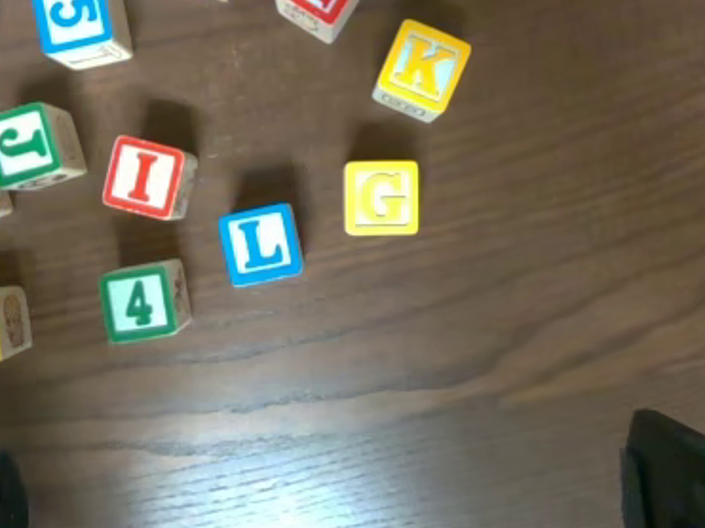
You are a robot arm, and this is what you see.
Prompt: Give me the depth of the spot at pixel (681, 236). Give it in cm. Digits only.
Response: 29.8

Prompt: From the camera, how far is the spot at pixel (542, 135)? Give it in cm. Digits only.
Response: 29.1

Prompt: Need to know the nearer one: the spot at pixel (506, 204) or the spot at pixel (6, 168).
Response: spot at pixel (6, 168)

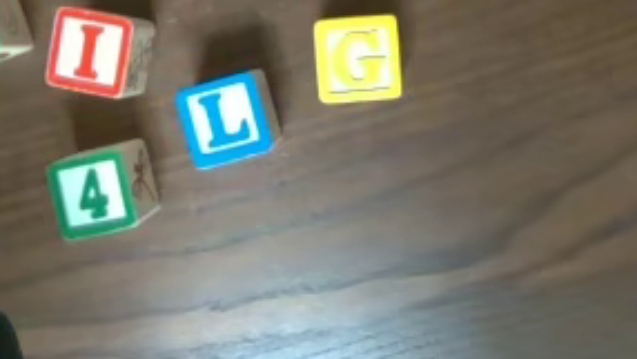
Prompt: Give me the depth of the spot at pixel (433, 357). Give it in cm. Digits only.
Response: 31.1

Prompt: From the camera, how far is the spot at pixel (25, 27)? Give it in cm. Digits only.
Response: 29.3

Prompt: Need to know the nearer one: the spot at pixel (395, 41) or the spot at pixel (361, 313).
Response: spot at pixel (395, 41)

